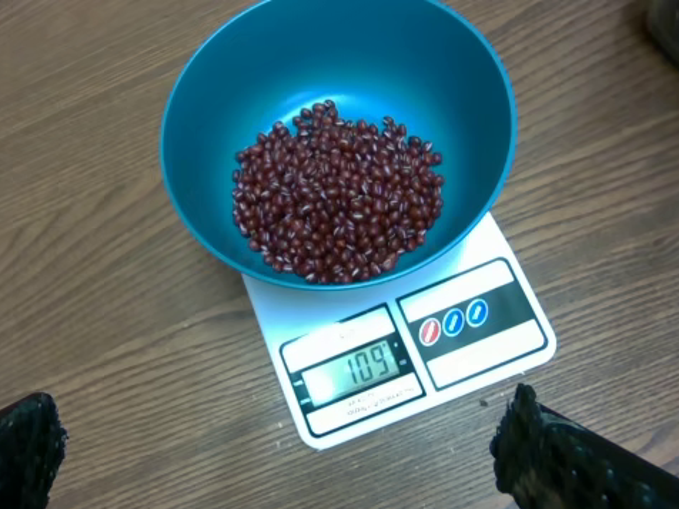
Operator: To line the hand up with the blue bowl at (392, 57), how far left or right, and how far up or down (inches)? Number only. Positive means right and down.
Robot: [2.4, -2.3]
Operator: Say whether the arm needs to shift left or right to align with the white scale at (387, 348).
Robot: right
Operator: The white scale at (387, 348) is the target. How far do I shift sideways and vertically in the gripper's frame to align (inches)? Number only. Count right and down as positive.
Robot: [2.2, 3.6]
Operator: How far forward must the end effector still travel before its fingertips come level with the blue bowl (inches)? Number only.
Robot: 8.7
